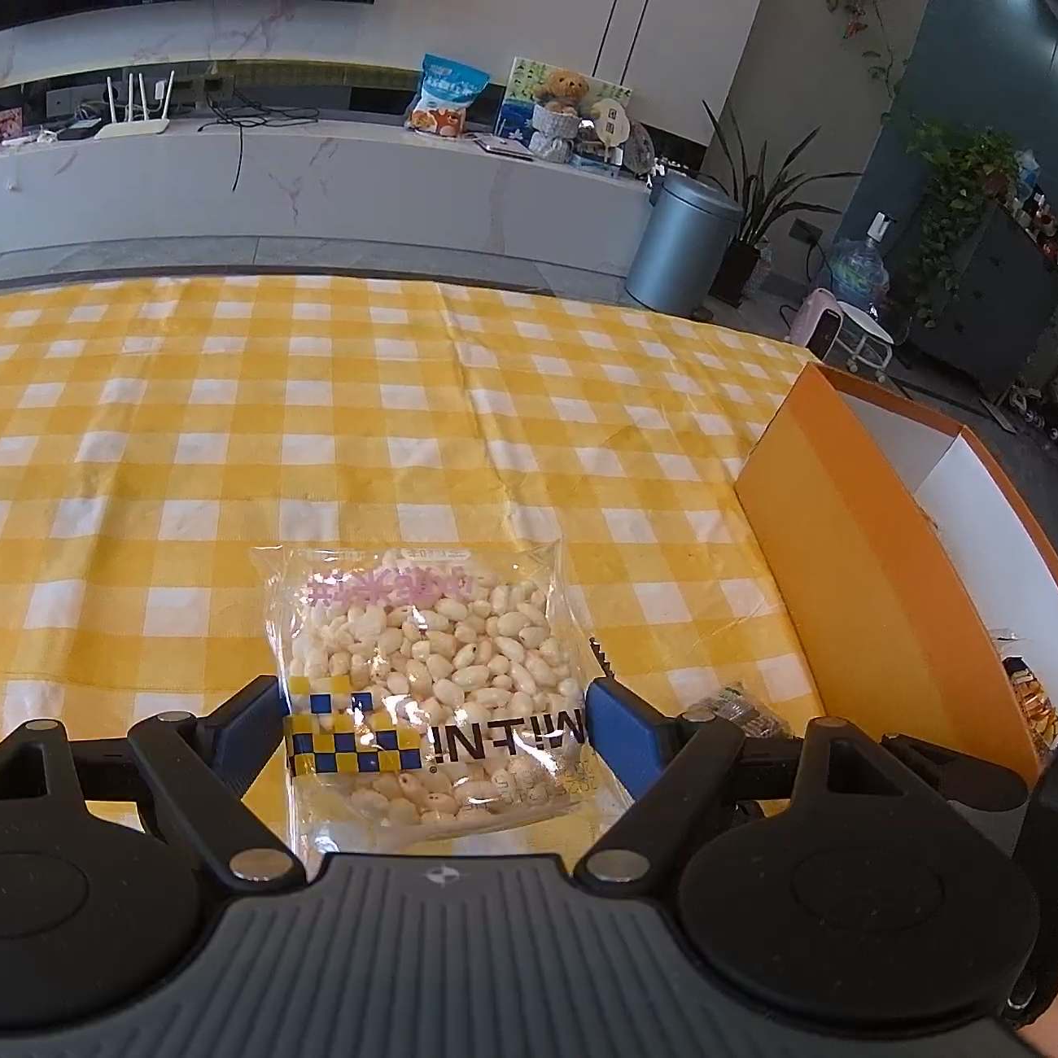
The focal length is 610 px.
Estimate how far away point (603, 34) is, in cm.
134.2
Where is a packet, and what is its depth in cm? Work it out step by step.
Position in the image: (431, 681)
Endpoints: (288, 707), (582, 679)
Span in the image = √((582 − 288)² + (707 − 679)²) = 295 px
Real span ≈ 7.2 cm
Distance from the camera = focal length × real span ÷ span in the image = 610 × 7.2 ÷ 295 = 14.9 cm
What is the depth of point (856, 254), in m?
1.854
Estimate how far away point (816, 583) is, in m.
0.326
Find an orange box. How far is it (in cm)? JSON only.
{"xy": [902, 548], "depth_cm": 25.9}
